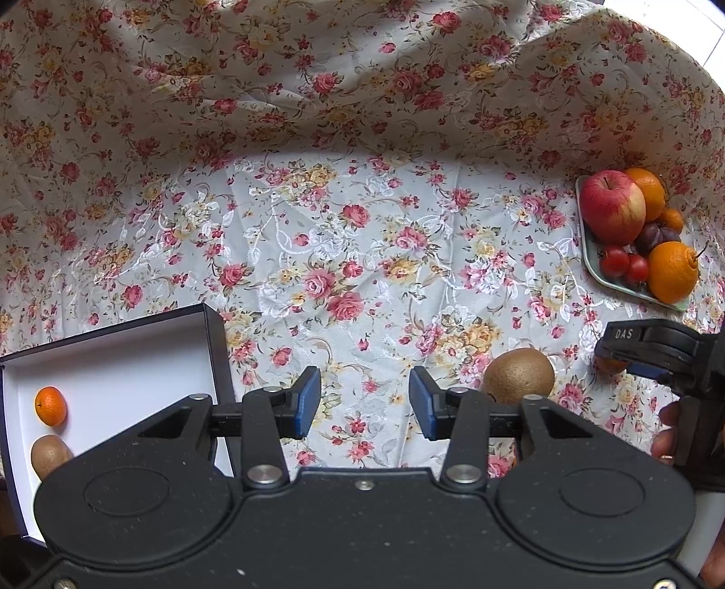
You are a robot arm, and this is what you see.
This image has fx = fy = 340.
kiwi visible: yes
camera depth of the spot at pixel column 219, row 392 (cm): 21
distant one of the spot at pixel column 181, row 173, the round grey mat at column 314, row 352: not found
